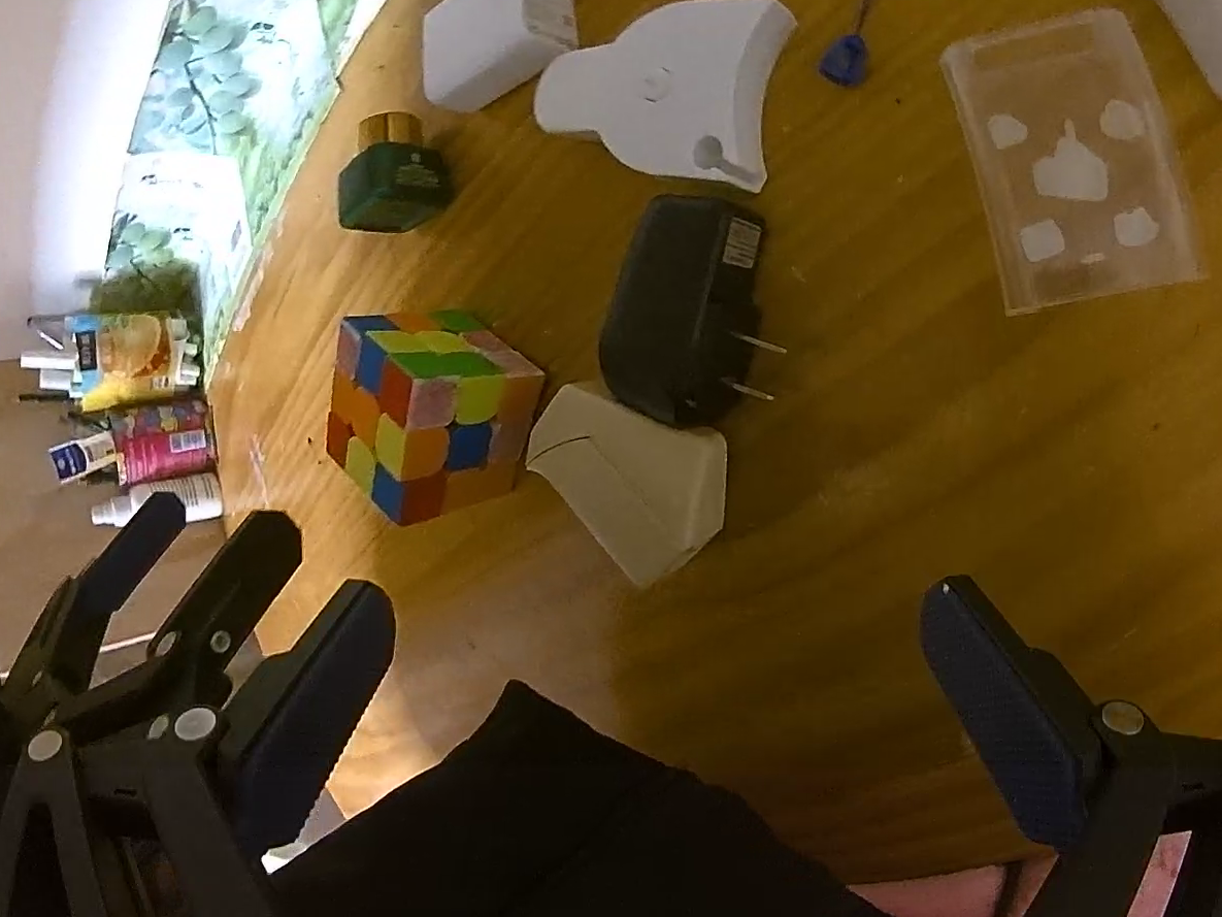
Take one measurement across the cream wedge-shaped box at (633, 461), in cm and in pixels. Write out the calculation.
Actual size ≈ 6.1 cm
Endpoints: (563, 385), (707, 542)
Apparent size = sqrt((707 - 563)^2 + (542 - 385)^2) = 213 px
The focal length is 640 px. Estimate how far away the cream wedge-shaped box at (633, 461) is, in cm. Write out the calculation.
Distance = focal length * actual size / apparent size = 640 * 6.1 / 213 = 18.3 cm
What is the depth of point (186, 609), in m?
0.110
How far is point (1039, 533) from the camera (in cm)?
13.5
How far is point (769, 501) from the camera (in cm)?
17.7
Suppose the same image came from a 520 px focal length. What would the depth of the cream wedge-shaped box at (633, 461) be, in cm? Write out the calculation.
Distance = focal length * actual size / apparent size = 520 * 6.1 / 213 = 14.9 cm
